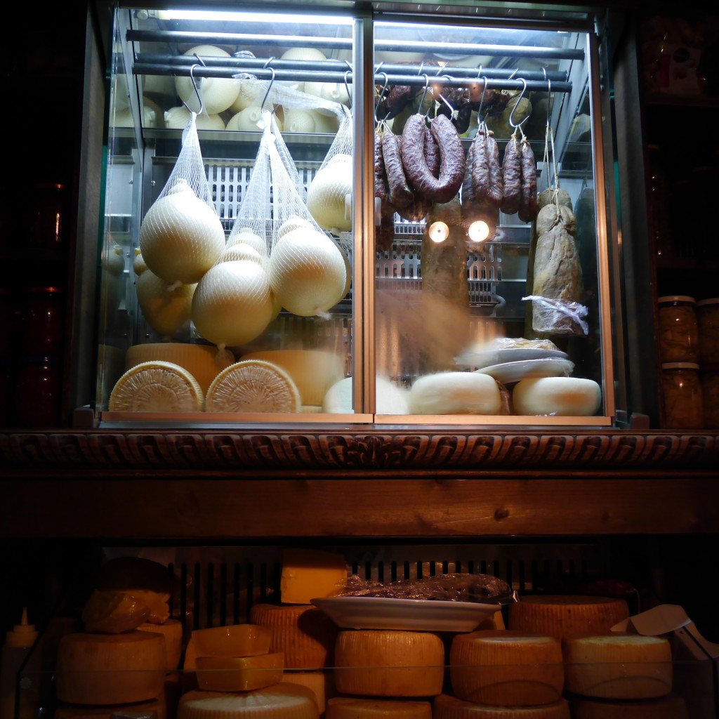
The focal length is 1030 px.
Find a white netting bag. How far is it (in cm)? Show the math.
Pixel: (182, 220)
Opposite edges: (175, 286), (194, 114)
Size in the image = √((194 - 175)² + (286 - 114)²) = 173 px
Actual size ≈ 33.9 cm
Distance = focal length · actual size / size in the image = 1030 · 33.9 / 173 = 201.8 cm
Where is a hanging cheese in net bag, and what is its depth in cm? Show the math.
Pixel: (241, 266)
Opposite edges: (225, 346), (267, 113)
Size in the image = √((267 - 225)² + (346 - 113)²) = 237 px
Actual size ≈ 46.1 cm
Distance = focal length · actual size / size in the image = 1030 · 46.1 / 237 = 200.4 cm
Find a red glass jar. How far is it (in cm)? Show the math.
Pixel: (38, 392)
Opposite edges: (36, 426), (40, 357)
Size in the image = √((40 - 36)² + (426 - 357)²) = 69 px
Actual size ≈ 12.7 cm
Distance = focal length · actual size / size in the image = 1030 · 12.7 / 69 = 189.6 cm
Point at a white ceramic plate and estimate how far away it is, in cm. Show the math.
Pixel: (403, 612)
Opposite edges: (311, 601), (491, 616)
Size in the image = √((491 - 311)² + (616 - 601)²) = 181 px
Actual size ≈ 31.3 cm
Distance = focal length · actual size / size in the image = 1030 · 31.3 / 181 = 178.1 cm
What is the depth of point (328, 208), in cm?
206.3
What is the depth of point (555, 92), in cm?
220.4
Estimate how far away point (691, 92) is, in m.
2.114
